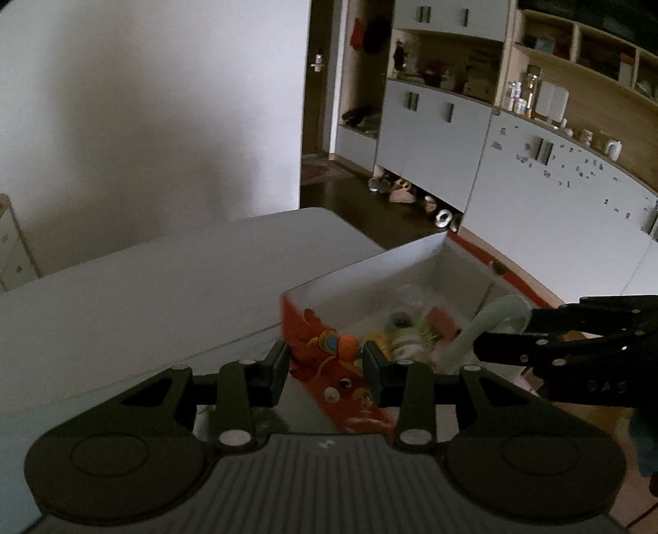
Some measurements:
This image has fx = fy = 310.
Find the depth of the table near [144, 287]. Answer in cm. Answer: About 44.1 cm
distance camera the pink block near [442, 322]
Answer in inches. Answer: About 15.6 in
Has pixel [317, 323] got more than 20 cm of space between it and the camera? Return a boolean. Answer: True
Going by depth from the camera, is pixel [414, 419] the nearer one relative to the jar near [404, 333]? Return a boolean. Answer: True
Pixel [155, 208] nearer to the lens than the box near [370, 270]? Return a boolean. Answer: False
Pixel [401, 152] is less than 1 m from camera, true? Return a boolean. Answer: False
